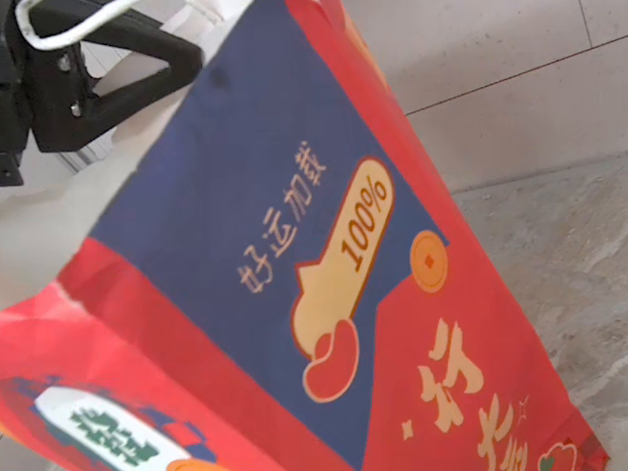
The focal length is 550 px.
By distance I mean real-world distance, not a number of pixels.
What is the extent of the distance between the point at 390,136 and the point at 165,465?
0.118 m

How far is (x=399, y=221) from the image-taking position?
0.601 ft

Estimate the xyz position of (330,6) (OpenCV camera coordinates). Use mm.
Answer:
(5, -60, 178)

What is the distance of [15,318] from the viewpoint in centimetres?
11.9

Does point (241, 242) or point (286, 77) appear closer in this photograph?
point (241, 242)

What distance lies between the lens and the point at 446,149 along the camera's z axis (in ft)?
1.743

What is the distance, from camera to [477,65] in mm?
467

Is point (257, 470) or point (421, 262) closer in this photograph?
point (257, 470)

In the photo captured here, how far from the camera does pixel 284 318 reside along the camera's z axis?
0.474 feet

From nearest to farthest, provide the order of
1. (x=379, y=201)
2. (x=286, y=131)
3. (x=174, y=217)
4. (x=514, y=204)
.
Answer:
(x=174, y=217), (x=286, y=131), (x=379, y=201), (x=514, y=204)

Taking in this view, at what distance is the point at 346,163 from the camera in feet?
0.557

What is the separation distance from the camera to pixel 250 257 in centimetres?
14.0

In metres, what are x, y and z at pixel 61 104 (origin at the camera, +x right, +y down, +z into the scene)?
(-0.125, -0.057, 0.297)

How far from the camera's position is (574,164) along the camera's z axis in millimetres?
480

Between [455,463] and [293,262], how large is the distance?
0.099 m

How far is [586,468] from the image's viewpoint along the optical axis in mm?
261

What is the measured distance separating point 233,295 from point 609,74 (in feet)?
1.280

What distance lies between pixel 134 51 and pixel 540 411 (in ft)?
0.824

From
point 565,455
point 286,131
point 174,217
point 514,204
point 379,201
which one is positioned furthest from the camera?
point 514,204

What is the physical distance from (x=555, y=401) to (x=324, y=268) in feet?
0.515

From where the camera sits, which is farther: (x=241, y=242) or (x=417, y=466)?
(x=417, y=466)

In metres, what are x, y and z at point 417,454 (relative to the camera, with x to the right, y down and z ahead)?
(0.035, 0.069, 0.174)

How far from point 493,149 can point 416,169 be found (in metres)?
0.342
